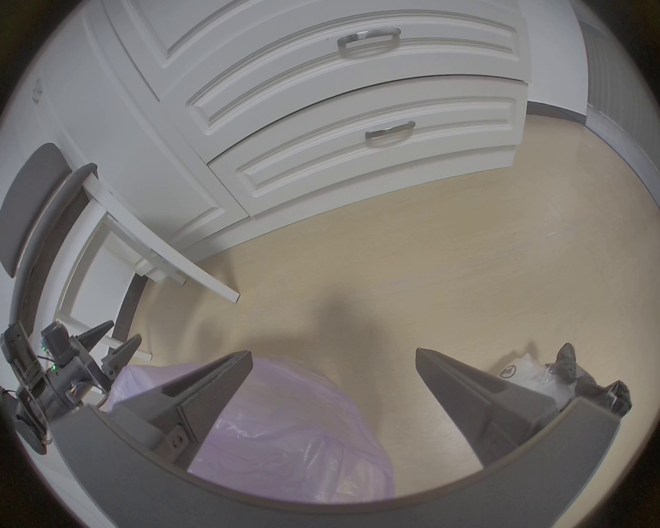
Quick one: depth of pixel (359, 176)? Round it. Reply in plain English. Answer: The z-distance from the camera to pixel (359, 176) is 40 centimetres.
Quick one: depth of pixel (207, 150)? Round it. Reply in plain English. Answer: The z-distance from the camera to pixel (207, 150) is 30 centimetres.
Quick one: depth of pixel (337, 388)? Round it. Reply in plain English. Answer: The z-distance from the camera to pixel (337, 388) is 25 centimetres.
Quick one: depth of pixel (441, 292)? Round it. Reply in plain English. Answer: The z-distance from the camera to pixel (441, 292) is 27 centimetres.
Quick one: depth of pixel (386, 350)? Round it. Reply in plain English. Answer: The z-distance from the camera to pixel (386, 350) is 26 centimetres.
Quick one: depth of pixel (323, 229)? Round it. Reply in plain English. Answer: The z-distance from the camera to pixel (323, 229) is 46 centimetres.
